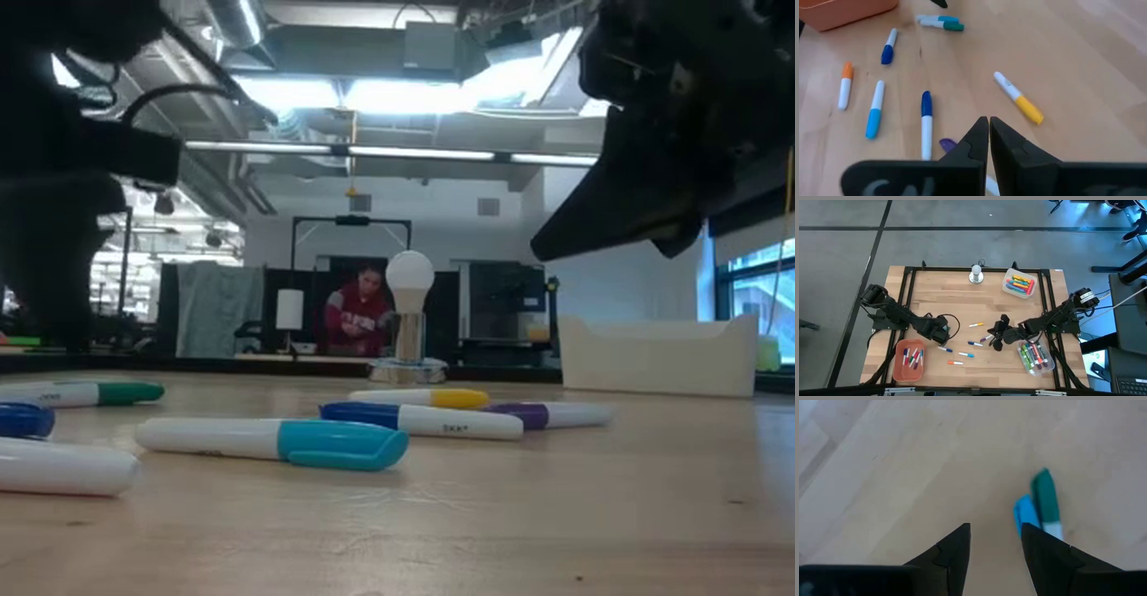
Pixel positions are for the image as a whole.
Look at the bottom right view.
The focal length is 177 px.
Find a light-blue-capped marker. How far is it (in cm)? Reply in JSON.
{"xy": [1024, 511], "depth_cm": 12.4}
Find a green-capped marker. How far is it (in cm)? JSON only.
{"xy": [1045, 501], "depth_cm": 12.2}
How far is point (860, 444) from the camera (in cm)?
16.1
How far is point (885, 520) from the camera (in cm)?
15.6
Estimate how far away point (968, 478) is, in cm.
14.3
